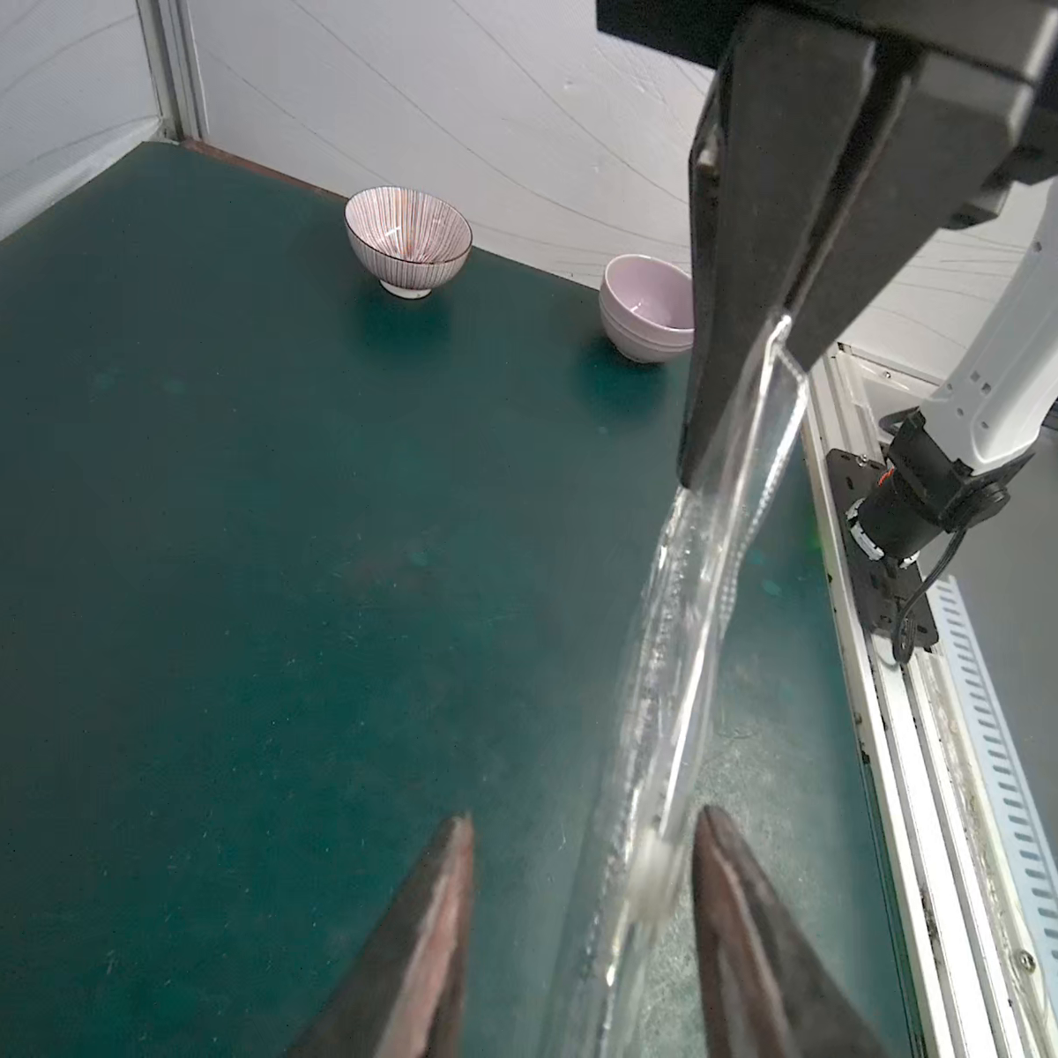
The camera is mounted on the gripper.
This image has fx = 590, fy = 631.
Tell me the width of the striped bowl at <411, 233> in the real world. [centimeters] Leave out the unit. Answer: 11.8
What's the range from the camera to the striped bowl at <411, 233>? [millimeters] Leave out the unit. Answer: 576
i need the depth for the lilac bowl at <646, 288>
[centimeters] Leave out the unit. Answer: 63.2
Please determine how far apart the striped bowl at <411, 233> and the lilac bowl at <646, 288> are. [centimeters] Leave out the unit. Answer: 24.3
